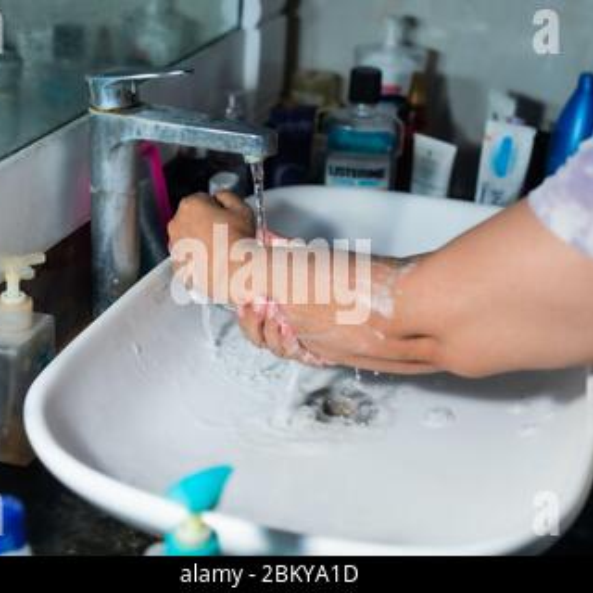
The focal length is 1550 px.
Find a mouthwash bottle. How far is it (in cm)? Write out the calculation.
Position in the image: (362, 138)
Endpoints: (360, 186), (365, 67)
Size in the image = sqrt((365 - 360)**2 + (186 - 67)**2) = 119 px
True size ~ 13.8 cm
Depth = focal length * true size / size in the image = 1550 * 13.8 / 119 = 179.7 cm
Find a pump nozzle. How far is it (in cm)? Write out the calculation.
Position in the image: (13, 295)
Endpoints: (10, 330), (23, 256)
Size in the image = sqrt((23 - 10)**2 + (330 - 256)**2) = 75 px
True size ~ 6.3 cm
Depth = focal length * true size / size in the image = 1550 * 6.3 / 75 = 130.2 cm
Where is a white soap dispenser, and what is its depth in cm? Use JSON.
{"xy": [10, 365], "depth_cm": 128.6}
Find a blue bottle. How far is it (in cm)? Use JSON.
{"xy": [577, 121], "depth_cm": 180.3}
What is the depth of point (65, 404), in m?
1.245
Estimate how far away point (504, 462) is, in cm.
132.6
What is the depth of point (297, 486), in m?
1.272
